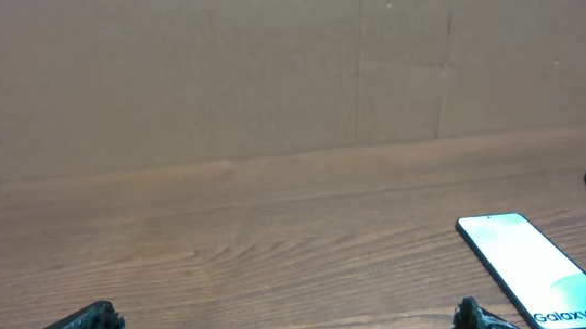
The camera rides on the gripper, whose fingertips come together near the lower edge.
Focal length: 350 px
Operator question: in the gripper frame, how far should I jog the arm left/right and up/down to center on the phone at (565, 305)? right by 22.7 centimeters, down by 13.5 centimeters
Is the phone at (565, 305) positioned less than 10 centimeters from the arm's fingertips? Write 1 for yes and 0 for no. 0
